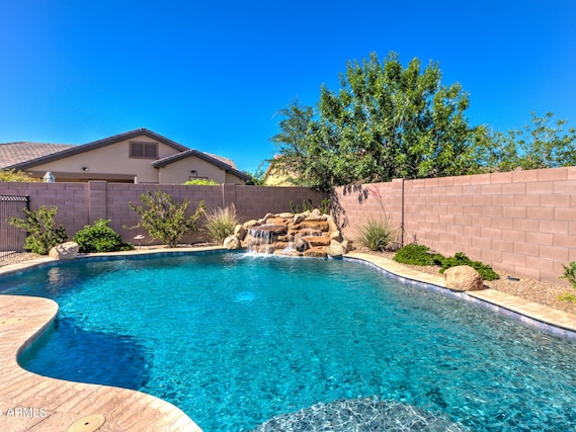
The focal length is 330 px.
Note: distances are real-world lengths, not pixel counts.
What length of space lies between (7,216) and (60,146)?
1410 centimetres

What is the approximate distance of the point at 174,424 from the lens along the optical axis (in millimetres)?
2378

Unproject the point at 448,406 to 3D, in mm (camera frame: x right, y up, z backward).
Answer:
(1475, -1741, -2941)

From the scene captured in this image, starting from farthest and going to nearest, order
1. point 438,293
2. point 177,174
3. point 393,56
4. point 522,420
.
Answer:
point 177,174, point 393,56, point 438,293, point 522,420

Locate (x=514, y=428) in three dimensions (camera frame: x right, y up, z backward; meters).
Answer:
(1.87, -1.75, -2.62)

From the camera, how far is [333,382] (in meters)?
3.40

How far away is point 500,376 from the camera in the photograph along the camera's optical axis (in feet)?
11.2

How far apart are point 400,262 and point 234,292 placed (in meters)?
4.62

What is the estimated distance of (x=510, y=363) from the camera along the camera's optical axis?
3659 millimetres

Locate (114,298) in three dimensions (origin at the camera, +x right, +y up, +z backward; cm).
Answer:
(-333, -160, -641)

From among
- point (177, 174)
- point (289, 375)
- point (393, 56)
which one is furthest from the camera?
point (177, 174)

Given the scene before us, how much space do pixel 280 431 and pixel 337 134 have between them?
40.4ft

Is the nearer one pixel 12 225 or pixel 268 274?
pixel 268 274

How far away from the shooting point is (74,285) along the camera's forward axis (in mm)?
7333

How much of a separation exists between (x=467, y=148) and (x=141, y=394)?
42.6 feet

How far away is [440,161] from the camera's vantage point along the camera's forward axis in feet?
39.1

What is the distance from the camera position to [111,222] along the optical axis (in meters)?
11.6

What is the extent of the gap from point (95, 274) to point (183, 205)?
4.20 m

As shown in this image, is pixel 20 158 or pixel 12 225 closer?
pixel 12 225

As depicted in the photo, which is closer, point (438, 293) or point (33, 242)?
point (438, 293)

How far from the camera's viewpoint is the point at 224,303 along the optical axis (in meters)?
6.12

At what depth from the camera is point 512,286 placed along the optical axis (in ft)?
19.9

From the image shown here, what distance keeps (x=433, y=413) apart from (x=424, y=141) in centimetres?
1051
